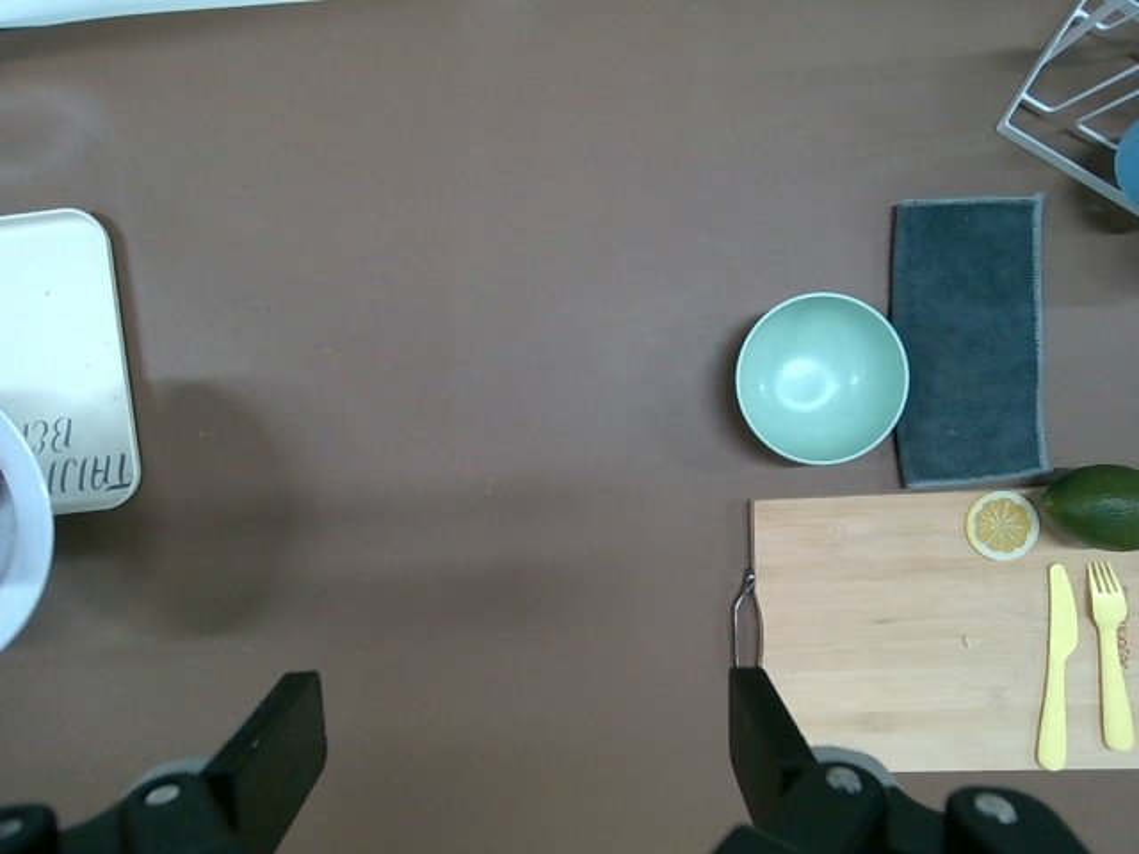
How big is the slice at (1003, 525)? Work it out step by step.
Actual size ~ 5.9 cm
Edges: (967, 525), (1040, 525)
Size in pixels = 1040 - 967 = 73 px
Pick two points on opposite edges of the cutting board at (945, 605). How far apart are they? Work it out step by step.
Actual size ~ 23.2 cm
Edges: (944, 494), (948, 770)
Size in pixels = sqrt((948 - 944)**2 + (770 - 494)**2) = 276 px
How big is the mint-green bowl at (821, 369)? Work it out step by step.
Actual size ~ 13.2 cm
Edges: (735, 378), (908, 378)
Size in pixels = 908 - 735 = 173 px
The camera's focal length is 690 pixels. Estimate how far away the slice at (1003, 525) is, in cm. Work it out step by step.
Depth = focal length * actual size / size in pixels = 690 * 5.9 / 73 = 55.8 cm
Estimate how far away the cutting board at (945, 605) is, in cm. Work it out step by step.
Depth = focal length * actual size / size in pixels = 690 * 23.2 / 276 = 58.0 cm
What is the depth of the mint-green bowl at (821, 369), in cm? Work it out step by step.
Depth = focal length * actual size / size in pixels = 690 * 13.2 / 173 = 52.6 cm
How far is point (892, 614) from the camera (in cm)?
57.3
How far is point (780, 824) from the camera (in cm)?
9.2
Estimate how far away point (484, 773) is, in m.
0.606
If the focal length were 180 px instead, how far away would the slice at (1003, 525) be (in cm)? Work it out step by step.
Depth = focal length * actual size / size in pixels = 180 * 5.9 / 73 = 14.5 cm
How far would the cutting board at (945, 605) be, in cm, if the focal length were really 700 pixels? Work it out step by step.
Depth = focal length * actual size / size in pixels = 700 * 23.2 / 276 = 58.8 cm
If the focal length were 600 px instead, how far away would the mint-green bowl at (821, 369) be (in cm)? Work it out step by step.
Depth = focal length * actual size / size in pixels = 600 * 13.2 / 173 = 45.8 cm
